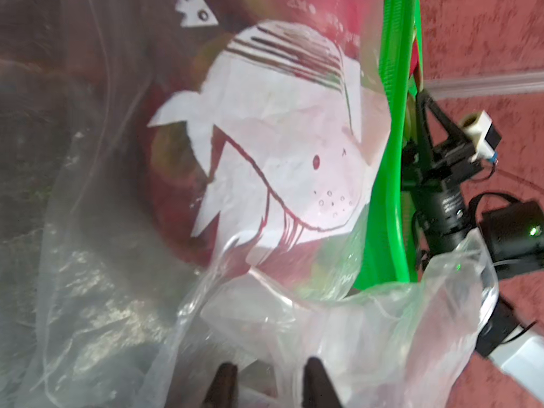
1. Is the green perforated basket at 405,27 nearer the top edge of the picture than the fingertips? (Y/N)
Y.
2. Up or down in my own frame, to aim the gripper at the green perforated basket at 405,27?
It's up.
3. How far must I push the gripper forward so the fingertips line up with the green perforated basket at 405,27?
Around 0.343 m forward.
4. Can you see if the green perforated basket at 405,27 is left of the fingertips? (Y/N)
N
